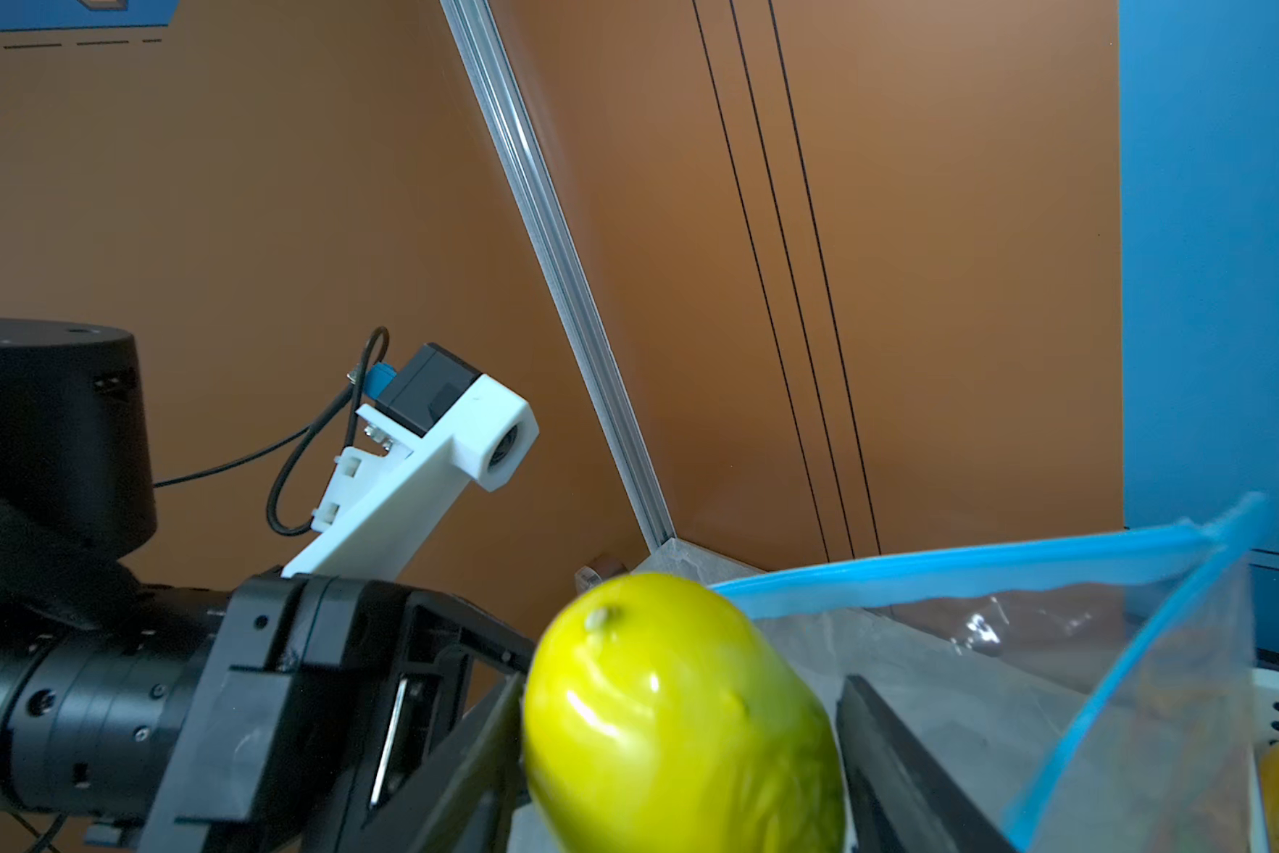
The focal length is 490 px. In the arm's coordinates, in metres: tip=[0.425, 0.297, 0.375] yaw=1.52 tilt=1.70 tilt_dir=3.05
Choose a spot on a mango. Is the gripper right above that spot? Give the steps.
Mango: pixel (677, 737)
Spot straight below the gripper: (685, 703)
Error right in the image ~ 0.003 m
Error up in the image ~ -0.019 m
Image right, in the arm's axes = (cos(yaw), sin(yaw)) = (cos(1.52), sin(1.52)) = (0.051, 0.999)
Image up, in the arm's axes = (-sin(yaw), cos(yaw)) = (-0.999, 0.051)
Move = error right * image right + error up * image up = 0.003 * (0.051, 0.999) + (-0.019) * (-0.999, 0.051) = (0.019, 0.002) m
Target = tip + move = (0.425, 0.297) + (0.019, 0.002) = (0.444, 0.299) m
Distance to move = sqrt(0.019**2 + 0.002**2) = 0.019 m
Lined up (within 0.02 m)? 0.019 < 0.02, so yes
